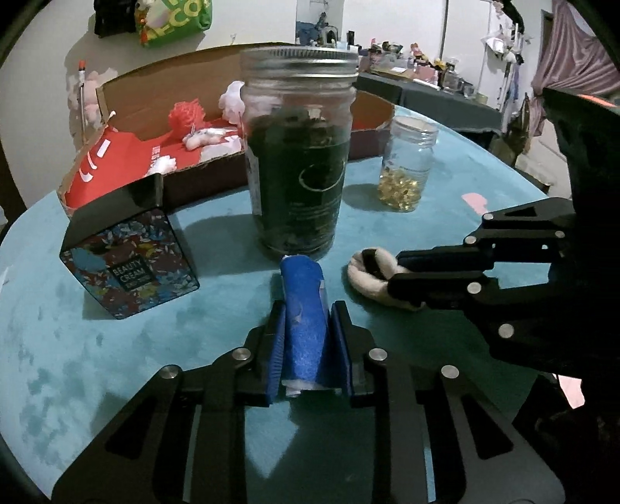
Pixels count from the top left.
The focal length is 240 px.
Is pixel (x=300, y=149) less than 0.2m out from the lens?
Yes
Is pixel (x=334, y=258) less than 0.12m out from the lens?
No
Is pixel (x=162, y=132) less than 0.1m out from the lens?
No
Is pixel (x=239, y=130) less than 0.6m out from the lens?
Yes
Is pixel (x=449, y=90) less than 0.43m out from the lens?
No
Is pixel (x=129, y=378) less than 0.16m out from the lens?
Yes
